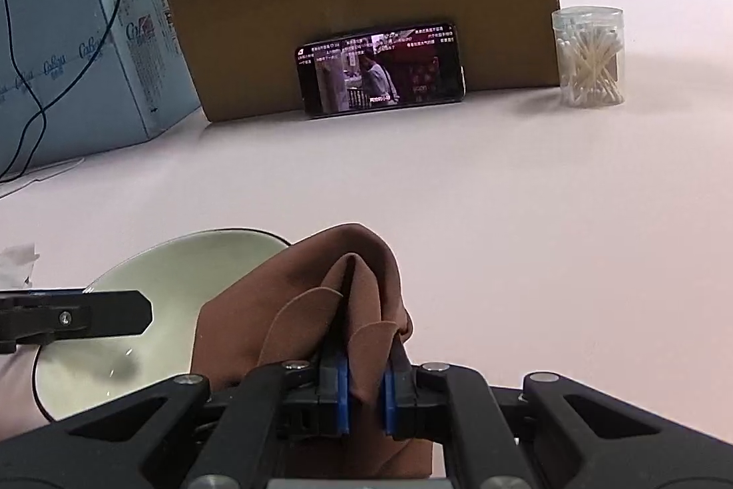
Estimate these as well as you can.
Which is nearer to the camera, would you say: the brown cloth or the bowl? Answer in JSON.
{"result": "brown cloth"}
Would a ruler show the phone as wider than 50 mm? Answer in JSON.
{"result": true}
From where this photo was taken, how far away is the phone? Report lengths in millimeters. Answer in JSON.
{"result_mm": 473}
